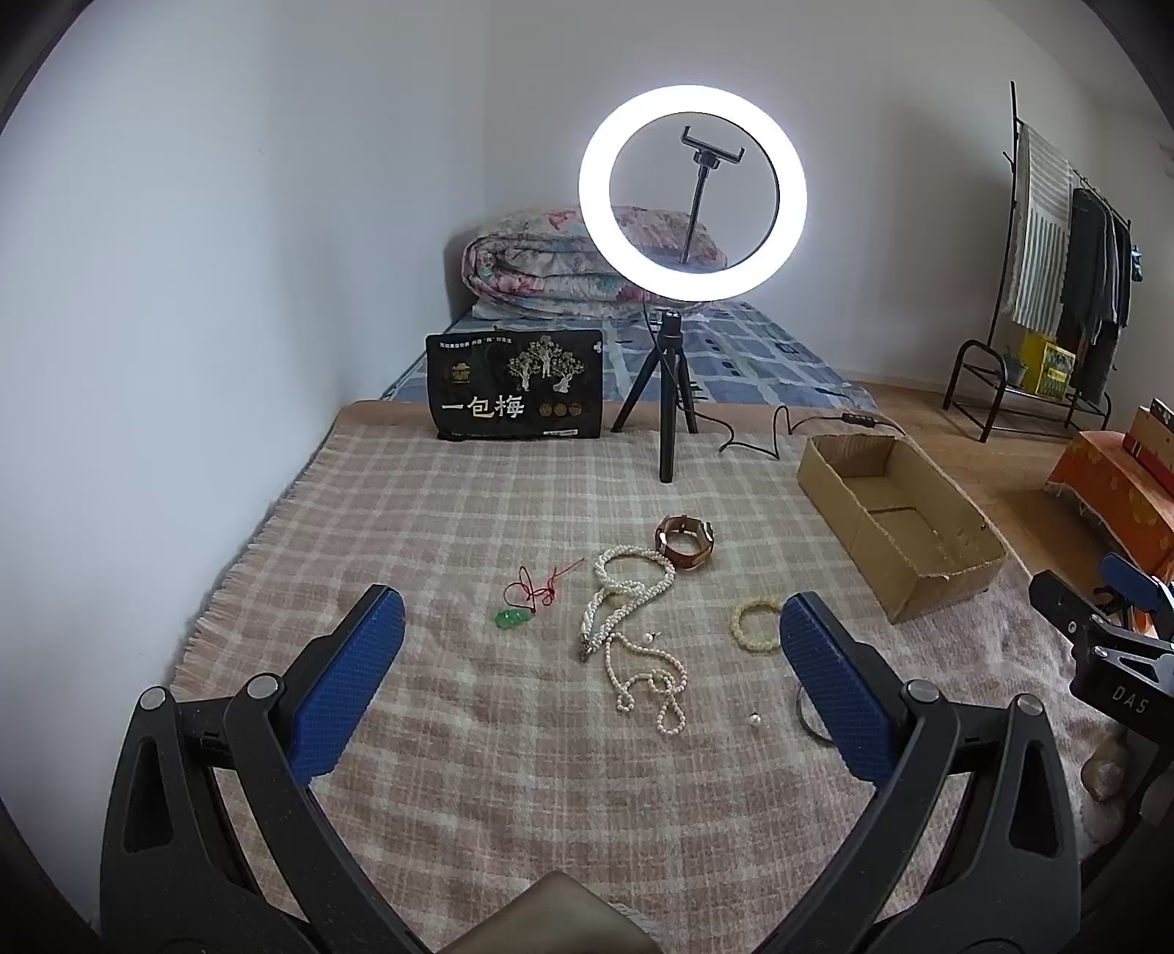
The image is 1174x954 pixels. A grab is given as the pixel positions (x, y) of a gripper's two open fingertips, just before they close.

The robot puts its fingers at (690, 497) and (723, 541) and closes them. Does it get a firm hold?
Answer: No

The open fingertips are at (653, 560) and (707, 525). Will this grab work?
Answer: Yes

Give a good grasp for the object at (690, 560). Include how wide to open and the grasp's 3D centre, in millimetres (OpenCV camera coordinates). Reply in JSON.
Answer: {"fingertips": [[645, 536], [722, 551]], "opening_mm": 79, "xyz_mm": [95, 81, 438]}

